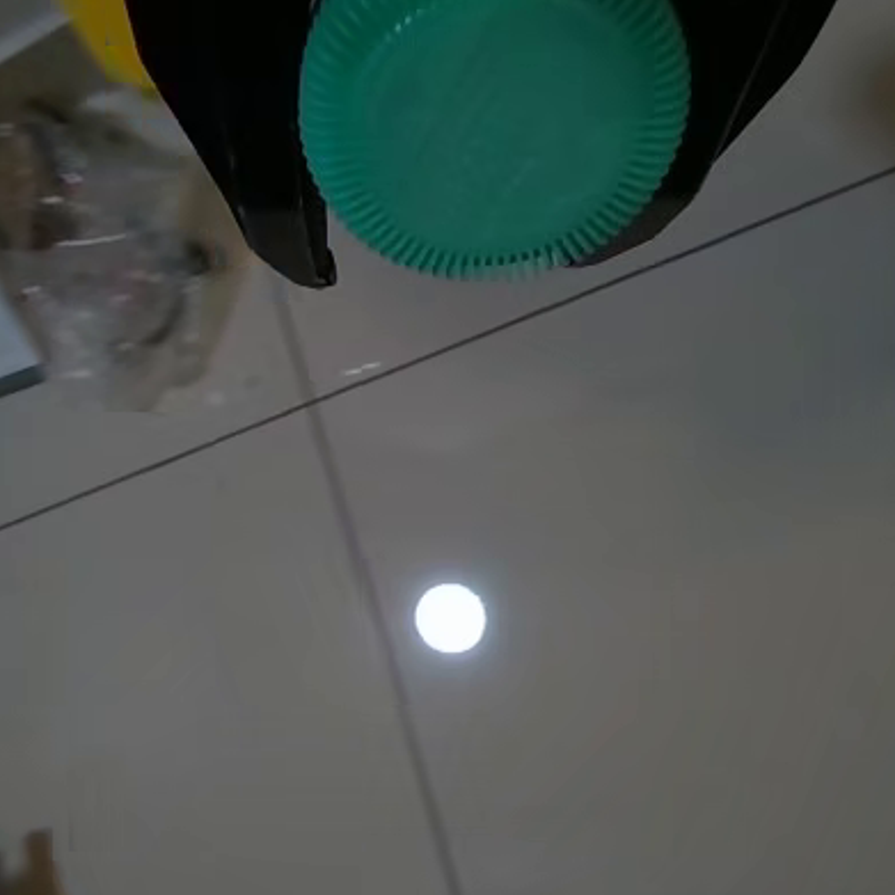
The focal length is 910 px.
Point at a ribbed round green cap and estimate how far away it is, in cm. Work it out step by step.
Pixel: (497, 76)
Opposite edges: (303, 69), (690, 69)
Size in pixels = 690 - 303 = 387 px
Actual size: about 2.9 cm
Distance = focal length * actual size / size in pixels = 910 * 2.9 / 387 = 6.8 cm
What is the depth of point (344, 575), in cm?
65.5
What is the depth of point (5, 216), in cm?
73.3
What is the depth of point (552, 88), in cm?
6.7
